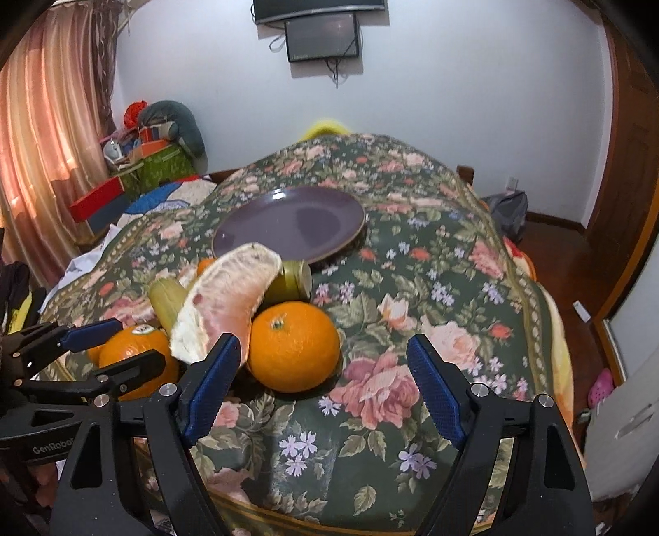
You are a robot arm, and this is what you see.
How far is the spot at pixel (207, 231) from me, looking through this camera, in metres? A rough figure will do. 0.34 metres
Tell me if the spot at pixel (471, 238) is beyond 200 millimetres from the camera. yes
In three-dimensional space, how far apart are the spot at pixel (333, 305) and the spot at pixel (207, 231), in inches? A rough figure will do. 9 inches
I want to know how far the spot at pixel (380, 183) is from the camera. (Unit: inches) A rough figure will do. 19 inches
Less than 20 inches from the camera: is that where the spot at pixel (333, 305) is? yes
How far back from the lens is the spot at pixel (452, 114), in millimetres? 1114 millimetres
